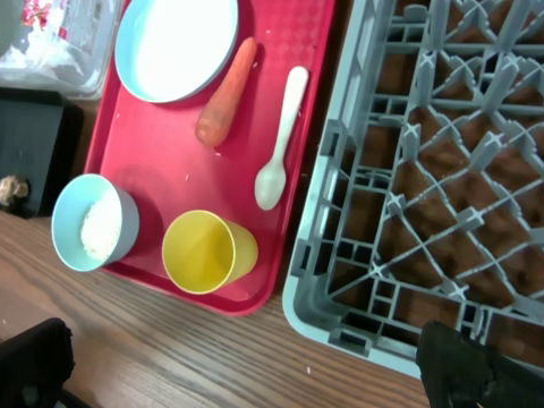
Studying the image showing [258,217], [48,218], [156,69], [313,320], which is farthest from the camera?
[48,218]

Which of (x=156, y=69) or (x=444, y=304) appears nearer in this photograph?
(x=444, y=304)

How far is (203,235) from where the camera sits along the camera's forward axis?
1.221ft

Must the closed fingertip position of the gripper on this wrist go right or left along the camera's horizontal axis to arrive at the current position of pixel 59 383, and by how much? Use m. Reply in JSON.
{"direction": "left", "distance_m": 0.045}

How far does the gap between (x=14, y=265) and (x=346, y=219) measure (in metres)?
0.509

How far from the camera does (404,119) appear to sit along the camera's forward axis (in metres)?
0.346

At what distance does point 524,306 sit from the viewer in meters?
0.279

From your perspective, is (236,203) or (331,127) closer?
(331,127)

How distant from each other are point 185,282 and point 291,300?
111mm

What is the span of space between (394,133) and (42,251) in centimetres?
50.4

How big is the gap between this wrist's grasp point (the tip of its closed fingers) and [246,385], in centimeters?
33.4

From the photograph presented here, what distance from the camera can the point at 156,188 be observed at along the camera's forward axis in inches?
17.91

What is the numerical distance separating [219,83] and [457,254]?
31.3cm

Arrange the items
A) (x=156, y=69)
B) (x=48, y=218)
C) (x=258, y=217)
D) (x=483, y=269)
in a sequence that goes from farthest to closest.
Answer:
(x=48, y=218)
(x=156, y=69)
(x=258, y=217)
(x=483, y=269)

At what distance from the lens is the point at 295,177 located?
378 mm

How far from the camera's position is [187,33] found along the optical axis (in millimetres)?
463

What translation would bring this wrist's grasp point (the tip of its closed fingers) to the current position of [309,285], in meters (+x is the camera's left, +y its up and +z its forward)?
(-0.038, -0.032, 0.211)

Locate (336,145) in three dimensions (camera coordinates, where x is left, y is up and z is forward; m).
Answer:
(-0.051, 0.048, 0.304)

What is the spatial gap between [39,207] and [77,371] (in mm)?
226

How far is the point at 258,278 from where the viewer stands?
1.293ft

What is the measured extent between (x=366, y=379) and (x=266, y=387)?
0.102m

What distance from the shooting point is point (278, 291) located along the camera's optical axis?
1.273ft

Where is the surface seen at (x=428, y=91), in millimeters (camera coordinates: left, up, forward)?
(-131, 95, 319)

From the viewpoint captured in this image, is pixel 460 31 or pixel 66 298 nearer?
pixel 460 31

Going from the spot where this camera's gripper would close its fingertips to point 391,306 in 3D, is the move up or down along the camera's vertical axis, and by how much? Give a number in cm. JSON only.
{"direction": "down", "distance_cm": 5.6}

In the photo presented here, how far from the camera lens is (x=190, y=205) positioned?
0.434 m

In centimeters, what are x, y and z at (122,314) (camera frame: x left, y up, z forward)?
(19.1, -14.1, 45.5)
